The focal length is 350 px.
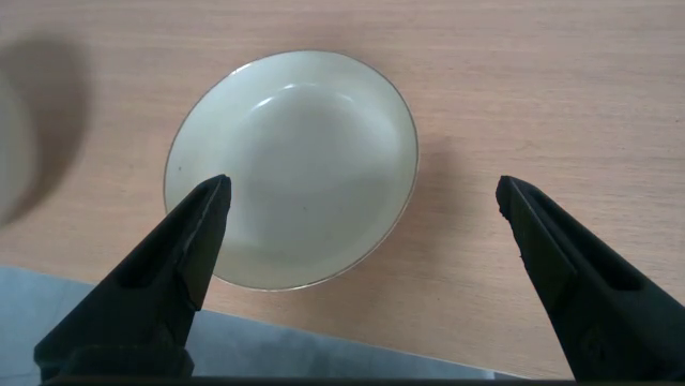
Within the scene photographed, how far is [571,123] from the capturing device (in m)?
0.19

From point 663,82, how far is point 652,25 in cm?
4.2

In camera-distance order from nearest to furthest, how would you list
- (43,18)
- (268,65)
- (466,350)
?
(466,350) < (268,65) < (43,18)

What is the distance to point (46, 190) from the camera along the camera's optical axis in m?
0.22

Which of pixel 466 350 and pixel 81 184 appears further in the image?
pixel 81 184

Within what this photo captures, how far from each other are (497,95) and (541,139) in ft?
0.12

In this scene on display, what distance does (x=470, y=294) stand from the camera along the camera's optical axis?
15.8 centimetres

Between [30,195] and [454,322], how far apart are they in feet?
0.86

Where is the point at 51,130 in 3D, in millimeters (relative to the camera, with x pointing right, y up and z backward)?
(-201, 43, -242)

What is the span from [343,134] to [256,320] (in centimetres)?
10.9

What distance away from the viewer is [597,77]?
0.20 m

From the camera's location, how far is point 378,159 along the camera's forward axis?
193mm

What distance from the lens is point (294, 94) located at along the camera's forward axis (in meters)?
0.22

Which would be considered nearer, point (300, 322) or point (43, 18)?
point (300, 322)

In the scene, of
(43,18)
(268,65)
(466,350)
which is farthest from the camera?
(43,18)

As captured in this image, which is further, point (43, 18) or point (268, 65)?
point (43, 18)

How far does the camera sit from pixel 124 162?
0.22 metres

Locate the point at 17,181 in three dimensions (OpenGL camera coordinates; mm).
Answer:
(-210, 7, -227)

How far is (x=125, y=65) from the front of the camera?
0.26 m

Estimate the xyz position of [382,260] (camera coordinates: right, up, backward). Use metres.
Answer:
(0.020, -0.033, -0.171)

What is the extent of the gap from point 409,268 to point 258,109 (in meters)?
0.13

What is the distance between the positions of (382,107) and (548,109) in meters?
0.09

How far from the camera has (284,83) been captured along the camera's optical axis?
0.690 ft
